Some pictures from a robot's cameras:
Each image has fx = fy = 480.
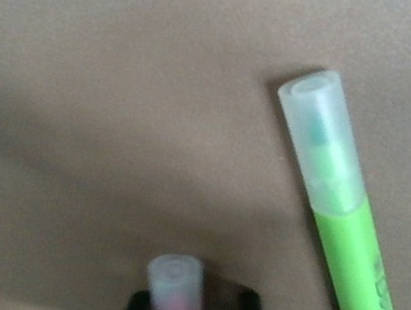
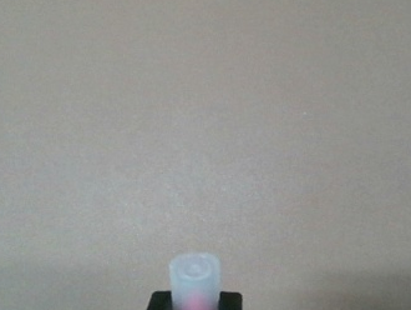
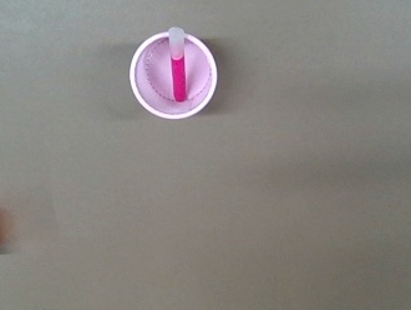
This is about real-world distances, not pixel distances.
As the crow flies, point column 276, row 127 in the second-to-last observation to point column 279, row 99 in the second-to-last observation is 18 mm.
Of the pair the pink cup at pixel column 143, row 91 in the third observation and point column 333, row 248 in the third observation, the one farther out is point column 333, row 248 in the third observation.
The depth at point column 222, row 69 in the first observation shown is 122 mm.
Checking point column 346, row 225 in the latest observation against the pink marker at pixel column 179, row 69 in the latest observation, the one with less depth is the pink marker at pixel column 179, row 69 in the latest observation.
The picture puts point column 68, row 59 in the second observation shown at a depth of 342 mm.
